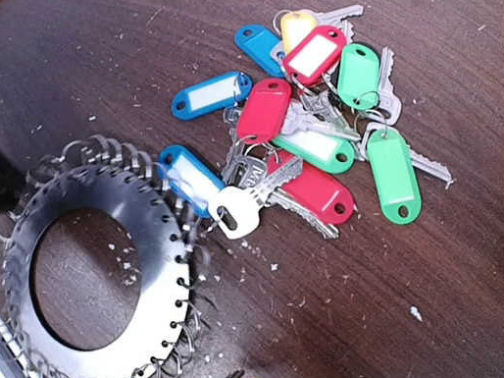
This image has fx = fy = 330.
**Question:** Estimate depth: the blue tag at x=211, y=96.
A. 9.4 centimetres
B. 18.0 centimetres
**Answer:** B

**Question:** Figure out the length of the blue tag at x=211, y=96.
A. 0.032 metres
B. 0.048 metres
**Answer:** B

